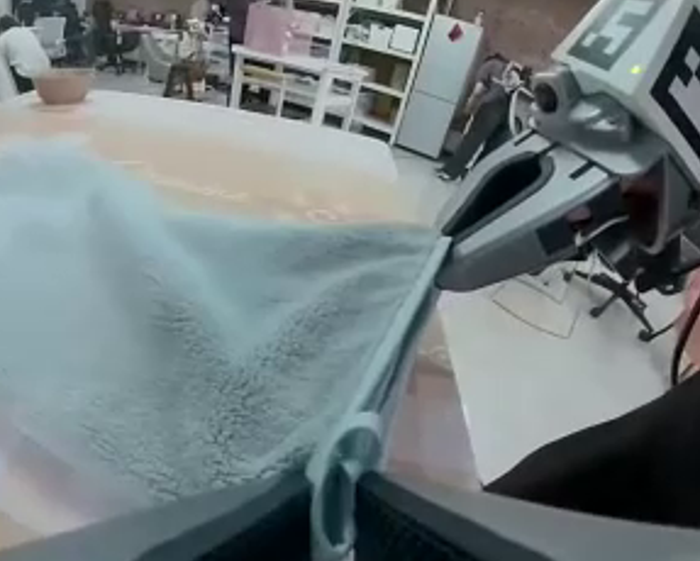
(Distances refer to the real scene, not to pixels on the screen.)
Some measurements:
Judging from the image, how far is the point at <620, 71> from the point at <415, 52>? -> 401 cm.
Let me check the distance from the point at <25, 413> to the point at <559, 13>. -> 477 cm.
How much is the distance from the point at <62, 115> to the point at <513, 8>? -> 444 cm.
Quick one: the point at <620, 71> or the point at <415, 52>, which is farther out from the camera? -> The point at <415, 52>.
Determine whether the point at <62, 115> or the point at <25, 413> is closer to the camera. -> The point at <25, 413>.
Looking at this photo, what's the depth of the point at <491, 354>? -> 144 cm.
